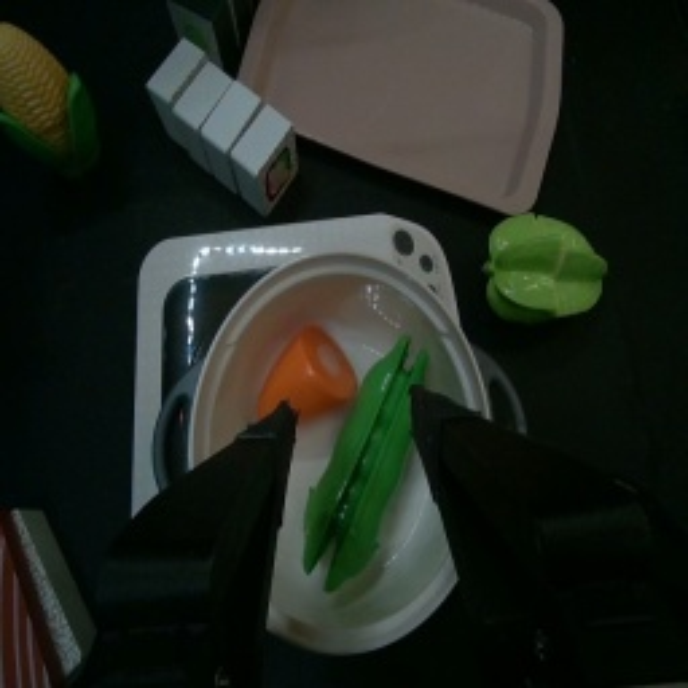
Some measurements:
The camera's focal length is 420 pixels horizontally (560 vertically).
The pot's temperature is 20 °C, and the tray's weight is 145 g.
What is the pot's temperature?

20 °C

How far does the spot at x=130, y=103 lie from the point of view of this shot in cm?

29.3 cm from the camera.

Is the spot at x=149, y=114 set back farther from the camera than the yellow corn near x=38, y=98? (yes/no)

yes

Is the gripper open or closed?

Open

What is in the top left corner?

It is a toy ear of yellow corn with green husks.

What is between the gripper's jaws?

A green toy pea pod

